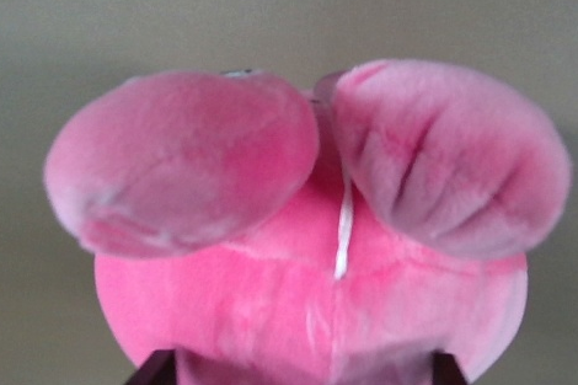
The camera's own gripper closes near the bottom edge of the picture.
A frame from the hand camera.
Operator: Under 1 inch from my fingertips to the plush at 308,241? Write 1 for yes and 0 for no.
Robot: 0
